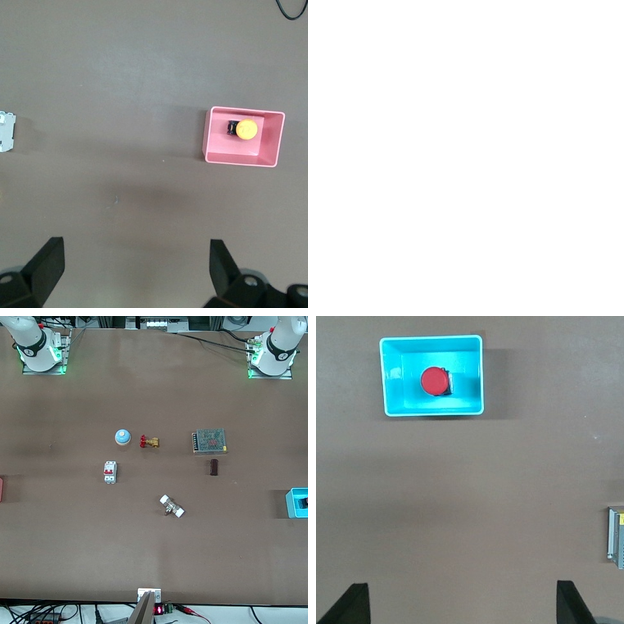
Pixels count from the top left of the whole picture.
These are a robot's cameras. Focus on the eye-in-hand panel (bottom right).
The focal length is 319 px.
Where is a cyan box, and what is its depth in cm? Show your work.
Pixel: (392, 383)
Edges: (382, 378), (483, 374)
Apparent size = sqrt((483 - 382)^2 + (378 - 374)^2) = 101 px
True size ≈ 15.6 cm
Depth = focal length * true size / apparent size = 319 * 15.6 / 101 = 49.3 cm
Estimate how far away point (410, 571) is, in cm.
58.7
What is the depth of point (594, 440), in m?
0.528
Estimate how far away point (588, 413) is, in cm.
51.9
